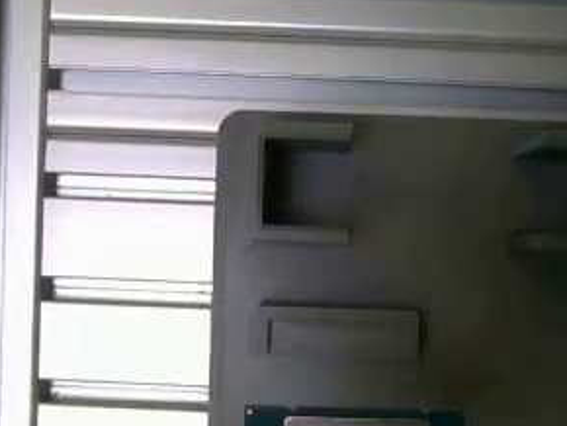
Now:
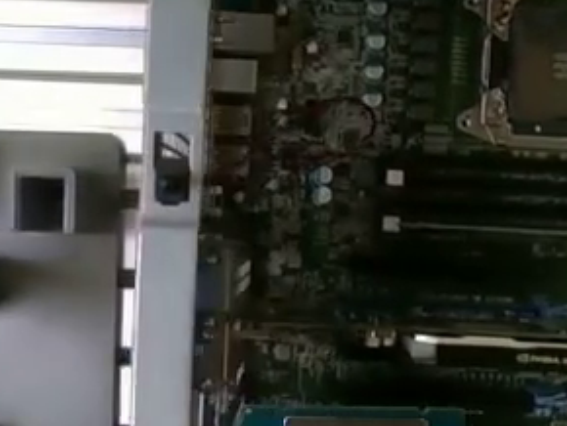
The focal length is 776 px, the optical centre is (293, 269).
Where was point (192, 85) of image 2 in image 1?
out of view
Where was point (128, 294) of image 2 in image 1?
out of view
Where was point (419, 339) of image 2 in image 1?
out of view
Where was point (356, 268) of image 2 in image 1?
out of view
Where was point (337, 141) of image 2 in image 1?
out of view
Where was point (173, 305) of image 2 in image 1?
out of view
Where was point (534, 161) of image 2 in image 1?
out of view
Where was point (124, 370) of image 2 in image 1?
out of view
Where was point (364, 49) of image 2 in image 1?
out of view
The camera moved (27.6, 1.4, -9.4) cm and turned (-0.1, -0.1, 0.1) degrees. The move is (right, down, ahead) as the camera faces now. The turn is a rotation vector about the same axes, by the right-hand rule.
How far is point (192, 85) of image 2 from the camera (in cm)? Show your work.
In image 1: out of view, so can't triangulate
Depth ≈ 20.9 cm
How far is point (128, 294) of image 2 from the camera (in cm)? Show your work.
In image 1: out of view, so can't triangulate
Depth ≈ 38.7 cm
